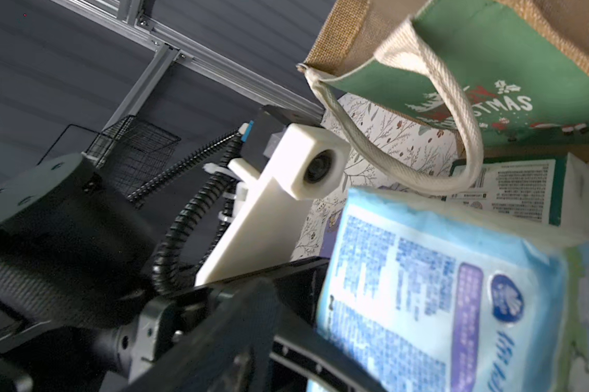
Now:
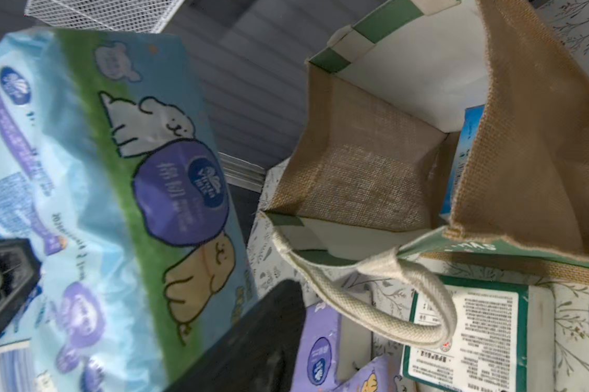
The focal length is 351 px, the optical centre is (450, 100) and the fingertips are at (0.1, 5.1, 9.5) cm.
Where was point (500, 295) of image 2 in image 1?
[536, 164]
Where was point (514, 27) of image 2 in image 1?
out of view
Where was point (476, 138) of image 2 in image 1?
out of view
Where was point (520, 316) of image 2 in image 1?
[556, 180]
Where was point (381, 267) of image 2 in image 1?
[396, 40]
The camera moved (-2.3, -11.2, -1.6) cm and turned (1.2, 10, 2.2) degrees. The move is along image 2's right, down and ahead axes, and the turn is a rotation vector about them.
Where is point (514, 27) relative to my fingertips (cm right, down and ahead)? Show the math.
Same point in image 1: out of view, so can't triangulate
Depth ≈ 26.9 cm
Right of the camera ≈ 4.9 cm
Down from the camera ≈ -5.2 cm
From the fingertips = (right, down, depth) − fingertips = (4.9, -5.2, 26.9) − (0.1, 5.1, 9.5) = (4.8, -10.3, 17.4) cm
If I closed now, would that point be between the fingertips? no
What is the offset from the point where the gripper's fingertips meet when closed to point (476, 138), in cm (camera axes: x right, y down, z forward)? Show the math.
Same point in image 1: out of view, so can't triangulate
Depth ≈ 18.8 cm
Right of the camera = (x − centre x) × depth ÷ focal length = (476 − 450) × 18.8 ÷ 351 = 1.4 cm
Down from the camera = (y − centre y) × depth ÷ focal length = (138 − 100) × 18.8 ÷ 351 = 2.0 cm
From the fingertips = (right, down, depth) − fingertips = (1.4, 2.0, 18.8) − (0.1, 5.1, 9.5) = (1.3, -3.1, 9.3) cm
If I closed now, would that point be between the fingertips? no
